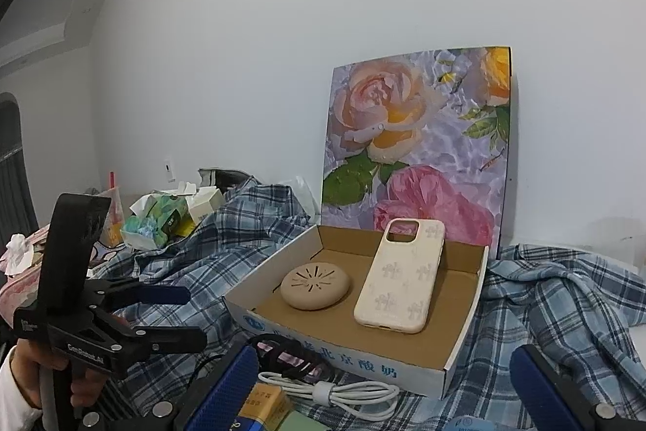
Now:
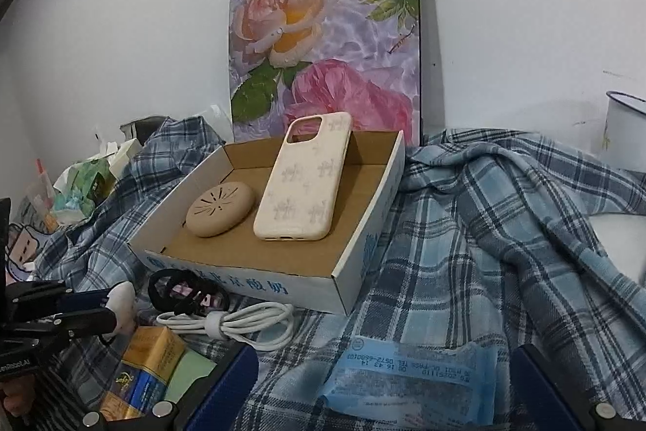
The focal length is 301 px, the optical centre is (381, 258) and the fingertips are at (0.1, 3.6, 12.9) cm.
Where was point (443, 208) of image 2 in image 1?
[517, 318]
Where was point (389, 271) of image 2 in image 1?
[477, 368]
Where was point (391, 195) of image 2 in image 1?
[478, 305]
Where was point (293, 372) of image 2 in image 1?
out of view
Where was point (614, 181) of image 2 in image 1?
out of view
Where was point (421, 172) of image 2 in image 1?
[498, 284]
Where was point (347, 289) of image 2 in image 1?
[448, 380]
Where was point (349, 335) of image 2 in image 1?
[446, 415]
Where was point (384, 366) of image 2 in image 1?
out of view
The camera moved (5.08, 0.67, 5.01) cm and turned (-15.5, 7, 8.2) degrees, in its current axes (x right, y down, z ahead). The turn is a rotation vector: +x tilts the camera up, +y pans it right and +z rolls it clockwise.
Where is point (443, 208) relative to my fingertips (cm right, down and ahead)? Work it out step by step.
Match in image 1: (517, 318)
Lens distortion: too large to triangulate
Estimated depth ≈ 23.6 cm
Right of the camera = (x - centre x) · depth / focal length = (443 - 381) · 23.6 / 301 = 4.9 cm
Down from the camera = (y - centre y) · depth / focal length = (208 - 258) · 23.6 / 301 = -3.9 cm
From the fingertips = (right, down, depth) - fingertips = (4.9, -3.9, 23.6) - (0.1, 3.6, 12.9) = (4.8, -7.5, 10.7) cm
Is that point where the fingertips would close? no
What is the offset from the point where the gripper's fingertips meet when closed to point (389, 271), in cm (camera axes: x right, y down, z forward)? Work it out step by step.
Match in image 1: (477, 368)
Lens distortion: too large to triangulate
Estimated depth ≈ 19.8 cm
Right of the camera = (x - centre x) · depth / focal length = (389 - 381) · 19.8 / 301 = 0.5 cm
Down from the camera = (y - centre y) · depth / focal length = (271 - 258) · 19.8 / 301 = 0.9 cm
From the fingertips = (right, down, depth) - fingertips = (0.5, 0.9, 19.8) - (0.1, 3.6, 12.9) = (0.4, -2.7, 6.9) cm
Is that point where the fingertips would close? no
